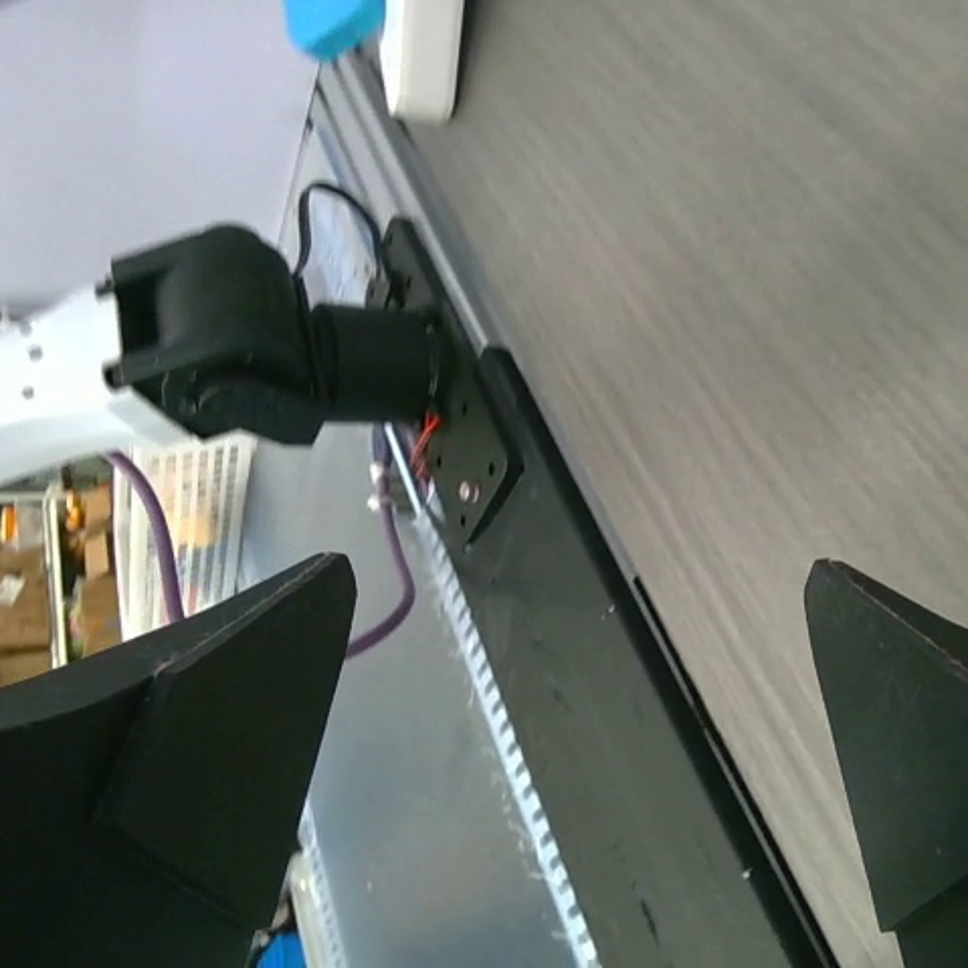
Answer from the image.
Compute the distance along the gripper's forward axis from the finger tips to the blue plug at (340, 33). 35.5 centimetres
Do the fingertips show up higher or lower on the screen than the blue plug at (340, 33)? lower
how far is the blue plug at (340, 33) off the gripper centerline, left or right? 12.7 centimetres to the left
